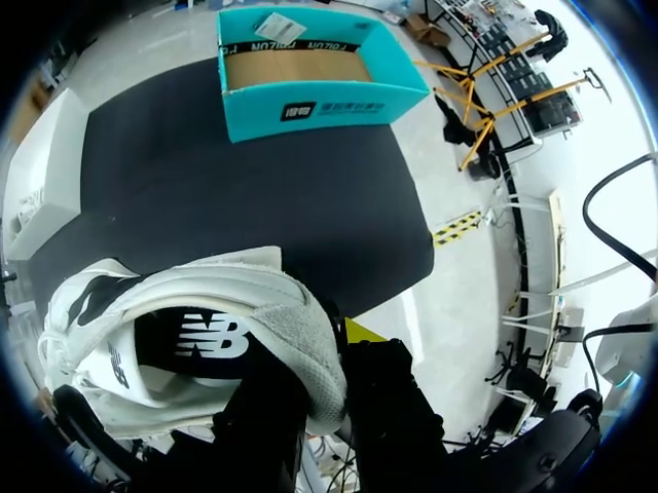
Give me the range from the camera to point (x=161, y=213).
The camera's distance to point (x=161, y=213) comes out to 0.32m.
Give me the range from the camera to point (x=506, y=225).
The camera's distance to point (x=506, y=225) comes out to 2.01m.
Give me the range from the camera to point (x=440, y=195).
The camera's distance to point (x=440, y=195) comes out to 1.58m.
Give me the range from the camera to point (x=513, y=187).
The camera's distance to point (x=513, y=187) comes out to 2.06m.
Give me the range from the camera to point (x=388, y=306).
The camera's distance to point (x=388, y=306) comes out to 1.36m.
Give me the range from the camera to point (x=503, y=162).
The camera's distance to point (x=503, y=162) comes out to 2.05m.
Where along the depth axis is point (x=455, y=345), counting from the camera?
Looking through the camera, point (x=455, y=345) is about 1.63m away.
